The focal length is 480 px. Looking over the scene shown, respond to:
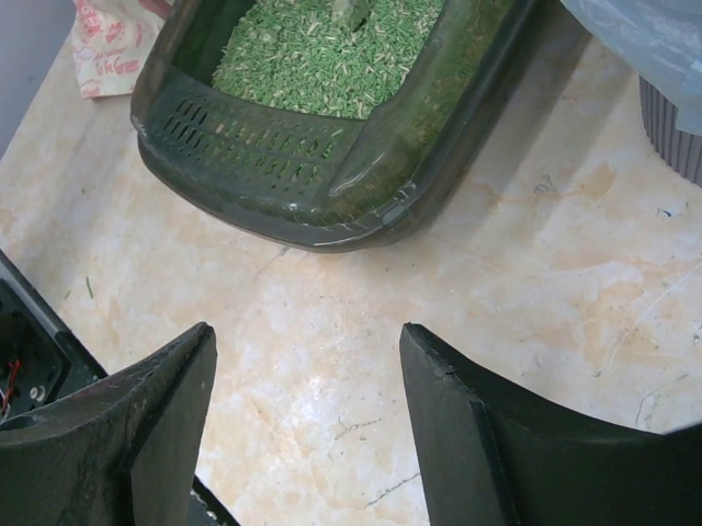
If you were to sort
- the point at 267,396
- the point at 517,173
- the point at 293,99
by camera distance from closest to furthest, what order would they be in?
the point at 517,173 < the point at 267,396 < the point at 293,99

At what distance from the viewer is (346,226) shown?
0.240 metres

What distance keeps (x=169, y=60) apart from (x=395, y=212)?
23.0 centimetres

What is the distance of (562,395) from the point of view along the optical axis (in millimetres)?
234

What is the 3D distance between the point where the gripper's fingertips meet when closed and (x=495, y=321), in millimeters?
142

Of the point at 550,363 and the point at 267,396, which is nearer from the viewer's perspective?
the point at 550,363

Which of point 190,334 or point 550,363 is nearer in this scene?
point 190,334

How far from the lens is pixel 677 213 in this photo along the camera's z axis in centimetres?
23.4

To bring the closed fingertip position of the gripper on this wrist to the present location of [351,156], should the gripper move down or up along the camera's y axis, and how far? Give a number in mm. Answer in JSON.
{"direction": "up", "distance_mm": 73}

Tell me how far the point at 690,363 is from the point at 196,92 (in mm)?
322

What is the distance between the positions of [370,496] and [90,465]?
22.6cm

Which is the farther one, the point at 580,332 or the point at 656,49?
the point at 580,332

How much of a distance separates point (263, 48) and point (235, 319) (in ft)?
0.697

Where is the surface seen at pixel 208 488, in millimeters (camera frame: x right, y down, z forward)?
(-96, 151, 310)

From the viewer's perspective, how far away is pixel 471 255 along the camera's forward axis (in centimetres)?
27.4

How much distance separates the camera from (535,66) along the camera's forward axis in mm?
288

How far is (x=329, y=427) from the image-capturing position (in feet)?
0.929

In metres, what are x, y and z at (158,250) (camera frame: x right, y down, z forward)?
(-0.167, -0.011, 0.400)

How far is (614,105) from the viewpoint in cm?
26.1

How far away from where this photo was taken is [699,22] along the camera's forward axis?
0.095m

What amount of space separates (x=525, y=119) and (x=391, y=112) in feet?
0.336

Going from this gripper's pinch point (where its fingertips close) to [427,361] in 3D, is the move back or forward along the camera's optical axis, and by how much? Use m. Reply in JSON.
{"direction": "back", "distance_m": 0.033}

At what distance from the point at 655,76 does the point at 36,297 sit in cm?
54.1

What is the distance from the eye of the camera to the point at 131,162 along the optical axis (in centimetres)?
45.6

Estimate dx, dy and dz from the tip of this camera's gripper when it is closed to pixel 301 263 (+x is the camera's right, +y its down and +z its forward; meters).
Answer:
(-0.022, -0.021, 0.178)

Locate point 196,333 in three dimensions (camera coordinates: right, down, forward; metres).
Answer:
(-0.042, 0.019, 0.128)

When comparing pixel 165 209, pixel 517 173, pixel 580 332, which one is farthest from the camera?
pixel 165 209
